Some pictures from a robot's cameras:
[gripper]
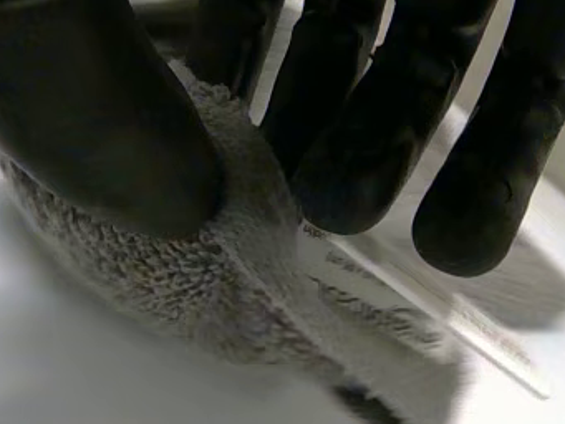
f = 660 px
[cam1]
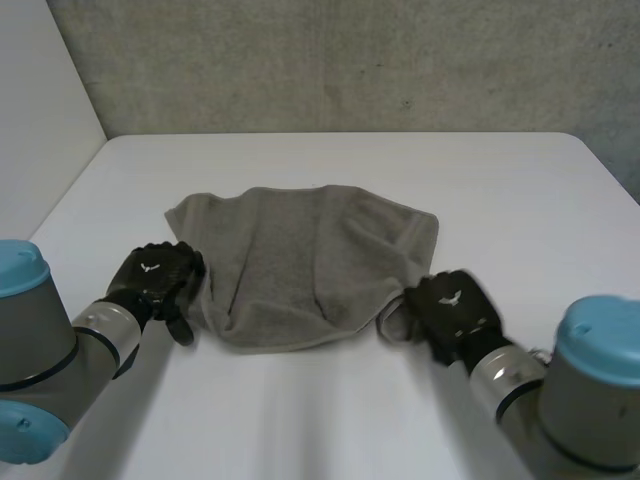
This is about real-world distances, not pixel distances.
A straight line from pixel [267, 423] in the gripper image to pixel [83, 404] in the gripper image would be 4.9 centimeters long.
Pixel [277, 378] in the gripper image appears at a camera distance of 18.1 centimeters.
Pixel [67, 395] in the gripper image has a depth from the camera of 14.1 centimeters.
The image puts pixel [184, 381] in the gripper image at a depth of 16.2 centimeters.
